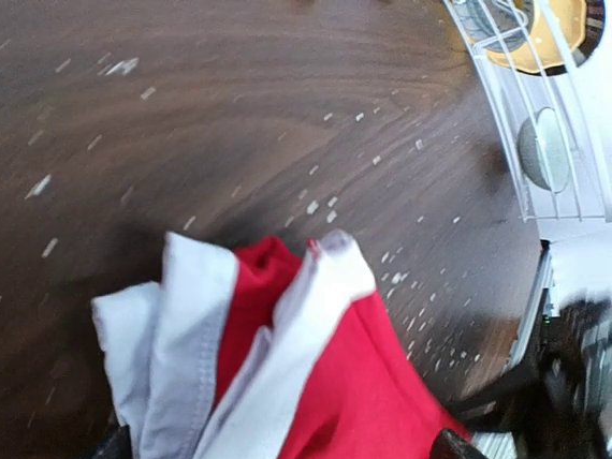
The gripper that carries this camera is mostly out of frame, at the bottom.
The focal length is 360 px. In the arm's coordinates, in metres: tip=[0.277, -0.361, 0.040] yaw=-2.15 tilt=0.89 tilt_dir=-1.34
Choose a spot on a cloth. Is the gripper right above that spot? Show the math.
Cloth: at (264, 458)
Going straight down, the gripper lands at: (276, 449)
Error right in the image ~ -0.003 m
Error up in the image ~ -0.002 m
Image right, in the arm's axes = (cos(yaw), sin(yaw)) = (cos(-2.15), sin(-2.15)) = (-0.547, -0.837)
Image up, in the arm's axes = (-sin(yaw), cos(yaw)) = (0.837, -0.547)
Move = error right * image right + error up * image up = -0.003 * (-0.547, -0.837) + (-0.002) * (0.837, -0.547) = (0.000, 0.004) m
Target = tip + move = (0.277, -0.361) + (0.000, 0.004) = (0.277, -0.357) m
Distance to move = sqrt(0.000**2 + 0.004**2) = 0.004 m
Lined up (within 0.02 m)? 0.004 < 0.02, so yes
